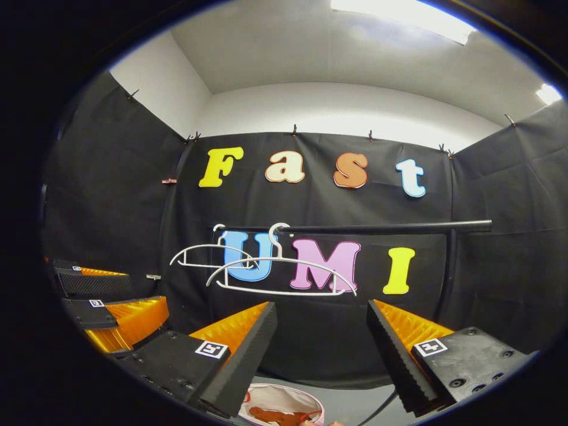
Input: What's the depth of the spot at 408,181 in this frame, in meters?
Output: 0.939 m
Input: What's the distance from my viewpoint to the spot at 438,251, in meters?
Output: 0.798 m
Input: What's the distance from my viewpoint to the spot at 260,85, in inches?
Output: 72.4 in
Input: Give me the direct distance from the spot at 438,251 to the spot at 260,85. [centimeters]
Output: 261.8 cm
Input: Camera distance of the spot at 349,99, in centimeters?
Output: 156.4 cm
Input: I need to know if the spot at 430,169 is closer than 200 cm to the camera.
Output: yep
